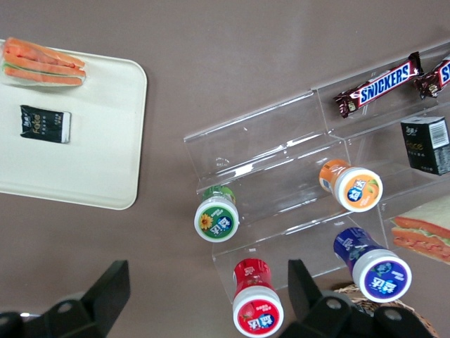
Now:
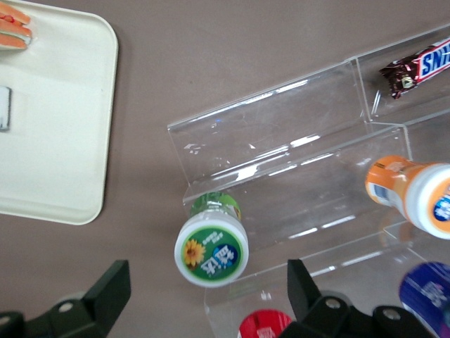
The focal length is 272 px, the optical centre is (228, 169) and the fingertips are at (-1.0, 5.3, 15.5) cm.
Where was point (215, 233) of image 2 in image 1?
[218, 210]
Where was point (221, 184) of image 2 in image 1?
[222, 180]
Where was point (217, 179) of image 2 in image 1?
[219, 176]
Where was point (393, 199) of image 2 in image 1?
[330, 188]
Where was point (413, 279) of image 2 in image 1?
[340, 237]
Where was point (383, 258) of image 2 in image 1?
[327, 224]
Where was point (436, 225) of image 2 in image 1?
[349, 204]
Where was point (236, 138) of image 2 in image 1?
[233, 146]
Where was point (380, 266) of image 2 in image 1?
[324, 230]
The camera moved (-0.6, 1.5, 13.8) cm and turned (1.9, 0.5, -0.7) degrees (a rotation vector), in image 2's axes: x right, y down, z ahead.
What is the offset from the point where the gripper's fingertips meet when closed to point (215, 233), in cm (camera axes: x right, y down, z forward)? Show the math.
In image 1: (218, 210)
Lens distortion: small
With the camera's turn undone = (218, 210) rotated by (-1.9, -0.5, 0.7) degrees = (215, 219)
Disparity in y = 219 − 233 = -14 px
Pixels from centre = 219 − 169 = 50 px
Depth = (focal length × move down − pixels from centre × move ahead) ÷ disparity = (272 × 1.5 − 50 × 13.8) ÷ (-14) = (408 − 690) ÷ (-14) = -282 ÷ (-14) = 20.1 cm
Right of the camera = (x − centre x) × depth ÷ focal length = (215 − 228) × 20.1 ÷ 272 = -1.0 cm
Down from the camera = (y − centre y) × depth ÷ focal length = (233 − 169) × 20.1 ÷ 272 = 4.7 cm
Offset = (right, down, depth) − fingertips = (-1.0, 4.7, 20.1) − (-1.0, 5.3, 15.5) = (0.0, -0.6, 4.6) cm
Would the fingertips close on that exact spot? no
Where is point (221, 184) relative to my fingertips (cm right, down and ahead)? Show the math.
In image 1: (222, 180)
Lens distortion: small
With the camera's turn undone = (222, 180) rotated by (-1.9, -0.5, 0.7) degrees = (219, 189)
Disparity in y = 189 − 184 = 5 px, too small to triangulate
Depth ≈ 34.5 cm
Right of the camera = (x − centre x) × depth ÷ focal length = (221 − 228) × 34.5 ÷ 272 = -0.9 cm
Down from the camera = (y − centre y) × depth ÷ focal length = (184 − 169) × 34.5 ÷ 272 = 1.9 cm
Offset = (right, down, depth) − fingertips = (-0.9, 1.9, 34.5) − (-1.0, 5.3, 15.5) = (0.1, -3.4, 19.0) cm
Would the fingertips close on that exact spot? no
